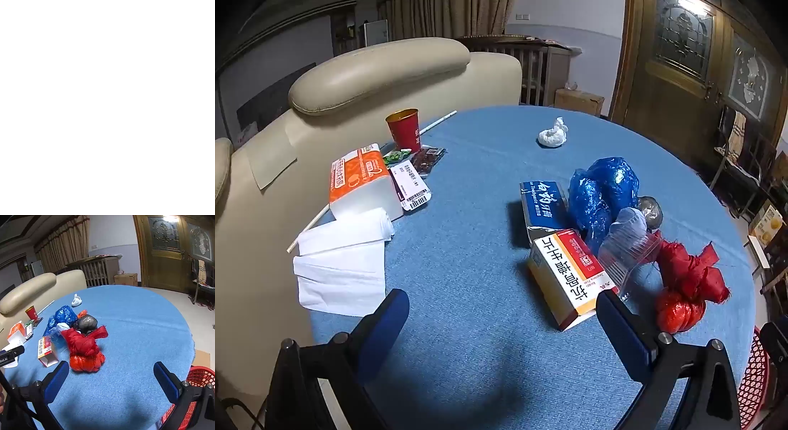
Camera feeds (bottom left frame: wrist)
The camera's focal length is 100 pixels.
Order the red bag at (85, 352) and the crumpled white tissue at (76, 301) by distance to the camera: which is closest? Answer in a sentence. Comparing how far the red bag at (85, 352) and the crumpled white tissue at (76, 301) are from the camera, the nearer is the red bag.
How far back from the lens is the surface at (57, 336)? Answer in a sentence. The camera is separated from the surface at (57, 336) by 27.1cm.
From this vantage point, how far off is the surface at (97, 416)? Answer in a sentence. The z-distance from the camera to the surface at (97, 416) is 12.9cm.
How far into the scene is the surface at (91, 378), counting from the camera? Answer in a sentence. The camera is separated from the surface at (91, 378) by 20.3cm.
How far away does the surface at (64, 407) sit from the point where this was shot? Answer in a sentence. In camera coordinates, the surface at (64, 407) has a depth of 14.4cm.
